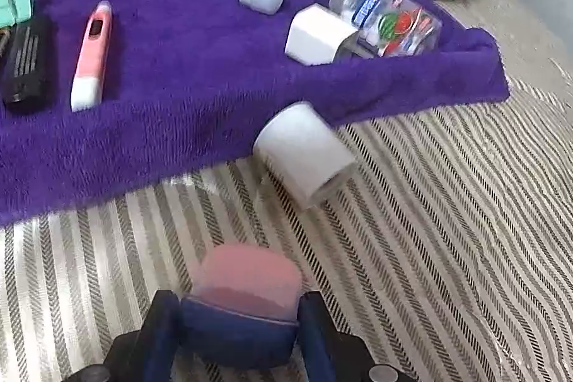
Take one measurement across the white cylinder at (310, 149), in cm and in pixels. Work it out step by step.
Real span: about 2.8 cm
Edge pixels: (276, 177), (333, 131)
Span in the image = sqrt((333 - 276)^2 + (177 - 131)^2) = 73 px
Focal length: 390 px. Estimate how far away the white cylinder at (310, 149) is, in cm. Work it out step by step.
Distance from the camera = focal length * real span / span in the image = 390 * 2.8 / 73 = 15.0 cm
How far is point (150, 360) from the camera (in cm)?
8.4
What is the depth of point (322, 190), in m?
0.138
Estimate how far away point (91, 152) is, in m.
0.125
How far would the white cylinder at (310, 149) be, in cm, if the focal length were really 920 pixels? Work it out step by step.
Distance from the camera = focal length * real span / span in the image = 920 * 2.8 / 73 = 35.3 cm
